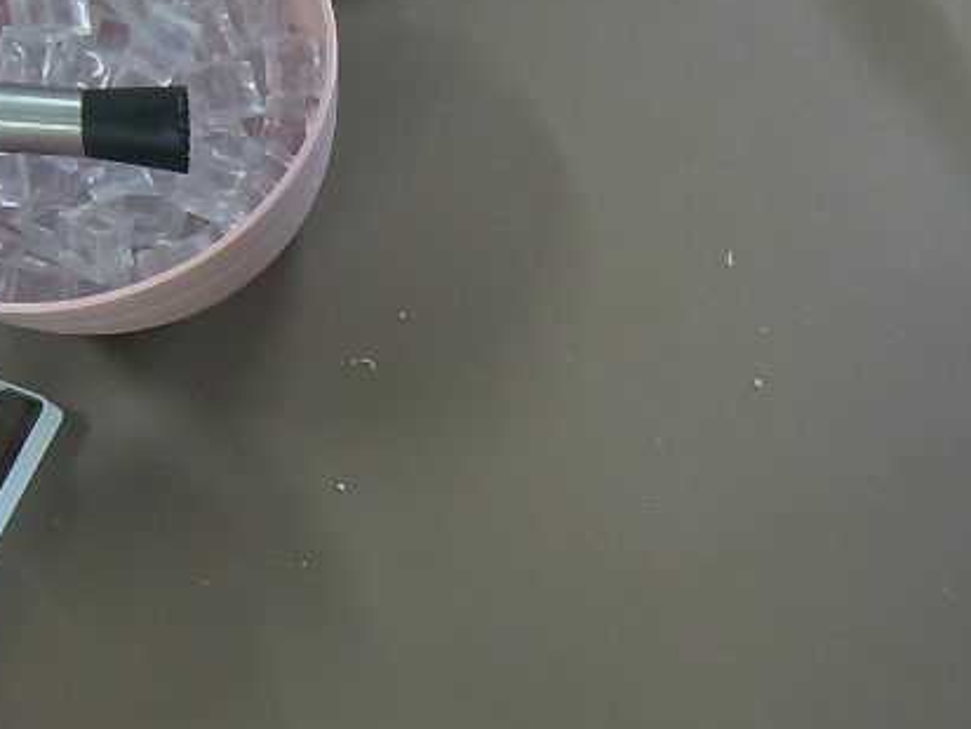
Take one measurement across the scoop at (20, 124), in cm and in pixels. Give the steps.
Actual size ≈ 2.3 cm
Opposite edges: (19, 151), (22, 86)
Size in pixels = √((22 − 19)² + (151 − 86)²) = 65 px
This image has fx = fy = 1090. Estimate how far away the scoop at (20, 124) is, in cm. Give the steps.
Depth = focal length × actual size ÷ size in pixels = 1090 × 2.3 ÷ 65 = 38.6 cm
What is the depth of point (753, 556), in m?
0.445
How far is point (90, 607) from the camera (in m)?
0.430
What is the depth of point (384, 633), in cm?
43.1
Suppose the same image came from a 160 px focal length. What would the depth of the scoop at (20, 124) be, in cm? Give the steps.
Depth = focal length × actual size ÷ size in pixels = 160 × 2.3 ÷ 65 = 5.7 cm
